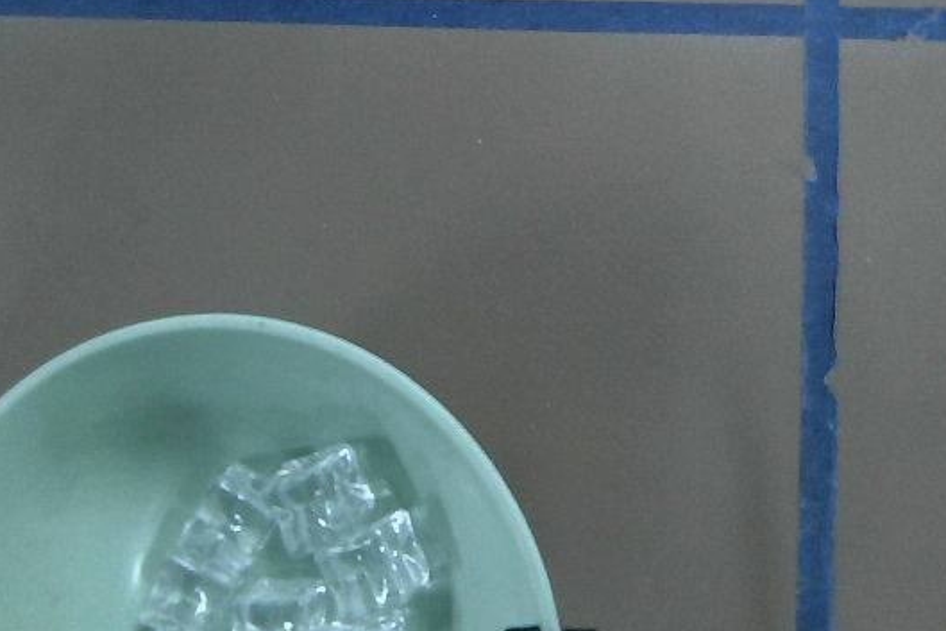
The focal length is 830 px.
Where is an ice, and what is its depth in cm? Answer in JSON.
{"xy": [371, 574], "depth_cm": 21.6}
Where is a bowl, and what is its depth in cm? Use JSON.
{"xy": [42, 517], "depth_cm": 20.0}
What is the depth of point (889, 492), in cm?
22.3
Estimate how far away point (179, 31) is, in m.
0.256
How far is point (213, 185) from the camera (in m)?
0.249
